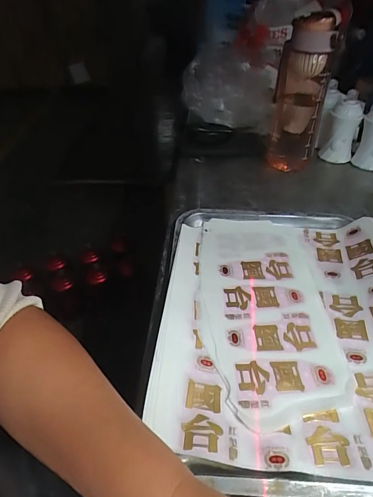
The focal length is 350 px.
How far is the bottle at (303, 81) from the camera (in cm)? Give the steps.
Edge pixels: (319, 11), (281, 171)
Physical size ≈ 26.7 cm
Size in the image = sqrt((319 - 281)^2 + (171 - 11)^2) = 164 px
Distance = focal length * physical size / size in the image = 350 * 26.7 / 164 = 57.0 cm
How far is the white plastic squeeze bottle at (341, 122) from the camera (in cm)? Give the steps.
Edge pixels: (355, 90), (332, 163)
Physical size ≈ 13.8 cm
Size in the image = sqrt((355 - 332)^2 + (163 - 90)^2) = 77 px
Distance = focal length * physical size / size in the image = 350 * 13.8 / 77 = 62.7 cm
